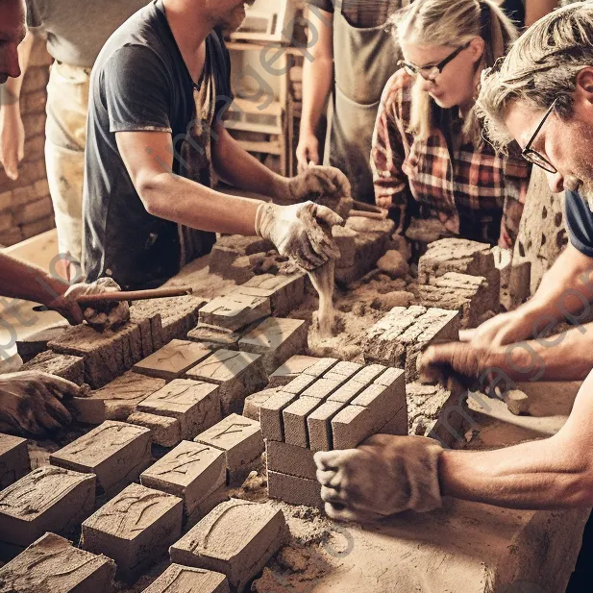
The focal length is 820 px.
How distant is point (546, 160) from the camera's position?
2.23 metres

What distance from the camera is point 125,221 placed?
3717 mm

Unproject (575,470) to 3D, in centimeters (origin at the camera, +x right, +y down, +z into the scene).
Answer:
(67, 42, 193)

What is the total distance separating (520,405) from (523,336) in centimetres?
27

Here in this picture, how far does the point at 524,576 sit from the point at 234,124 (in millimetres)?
5689

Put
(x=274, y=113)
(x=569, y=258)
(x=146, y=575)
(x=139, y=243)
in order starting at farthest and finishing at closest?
(x=274, y=113) > (x=139, y=243) > (x=569, y=258) > (x=146, y=575)

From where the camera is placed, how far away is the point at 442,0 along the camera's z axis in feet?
11.6

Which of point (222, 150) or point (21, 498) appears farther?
point (222, 150)

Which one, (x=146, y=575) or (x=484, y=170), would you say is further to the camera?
(x=484, y=170)

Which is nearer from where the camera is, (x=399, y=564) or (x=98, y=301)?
(x=399, y=564)

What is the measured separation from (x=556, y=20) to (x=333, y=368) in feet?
3.96

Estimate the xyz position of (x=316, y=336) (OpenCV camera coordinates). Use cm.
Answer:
(8, 16, 330)

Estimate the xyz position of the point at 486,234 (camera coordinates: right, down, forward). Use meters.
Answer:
(0.97, -0.32, 4.10)

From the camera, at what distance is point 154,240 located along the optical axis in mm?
3856

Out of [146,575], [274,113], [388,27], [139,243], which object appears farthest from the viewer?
[274,113]

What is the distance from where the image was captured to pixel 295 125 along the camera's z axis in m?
7.42

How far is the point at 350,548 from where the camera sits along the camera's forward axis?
2235mm

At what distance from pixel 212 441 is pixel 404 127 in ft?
7.07

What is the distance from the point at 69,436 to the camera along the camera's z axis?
270cm

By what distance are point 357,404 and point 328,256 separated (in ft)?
2.96

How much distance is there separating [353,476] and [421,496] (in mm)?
197

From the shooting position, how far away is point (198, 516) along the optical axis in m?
2.34

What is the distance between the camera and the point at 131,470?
8.09ft
